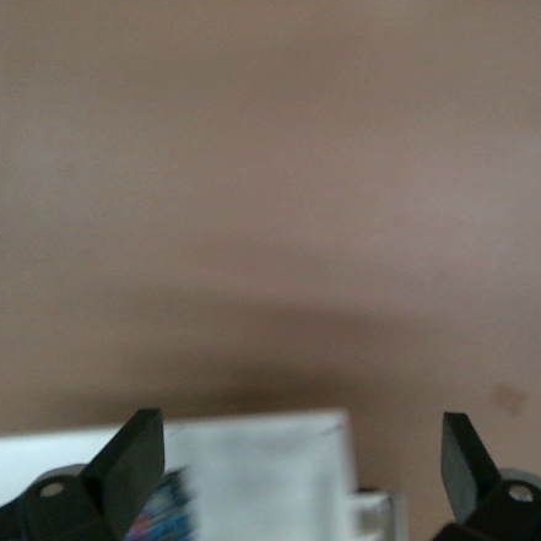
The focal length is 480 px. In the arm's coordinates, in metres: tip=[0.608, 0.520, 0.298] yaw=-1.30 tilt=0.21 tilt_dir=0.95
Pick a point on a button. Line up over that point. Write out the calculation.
Button: pixel (171, 504)
Where the gripper would land: (365, 322)
Error right in the image ≈ -0.092 m
Error up in the image ≈ -0.073 m
Image right, in the arm's axes = (cos(yaw), sin(yaw)) = (cos(-1.30), sin(-1.30)) = (0.267, -0.964)
Image up, in the arm's axes = (-sin(yaw), cos(yaw)) = (0.964, 0.267)
Move = error right × image right + error up × image up = -0.092 × (0.267, -0.964) + (-0.073) × (0.964, 0.267) = (-0.095, 0.069) m
New position = tip + move = (0.608, 0.520) + (-0.095, 0.069) = (0.513, 0.589) m
Length of the move = √((-0.095)² + 0.069²) = 0.117 m
Lined up to begin with (within 0.02 m)? 0.117 ≥ 0.02, so no
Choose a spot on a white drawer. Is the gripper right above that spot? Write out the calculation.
White drawer: pixel (263, 469)
Where the gripper would land: (365, 322)
Error right in the image ≈ -0.042 m
Error up in the image ≈ -0.055 m
Image right, in the arm's axes = (cos(yaw), sin(yaw)) = (cos(-1.30), sin(-1.30)) = (0.267, -0.964)
Image up, in the arm's axes = (-sin(yaw), cos(yaw)) = (0.964, 0.267)
Move = error right × image right + error up × image up = -0.042 × (0.267, -0.964) + (-0.055) × (0.964, 0.267) = (-0.064, 0.026) m
New position = tip + move = (0.608, 0.520) + (-0.064, 0.026) = (0.544, 0.546) m
Length of the move = √((-0.064)² + 0.026²) = 0.069 m
Lined up (within 0.02 m)? 0.069 ≥ 0.02, so no
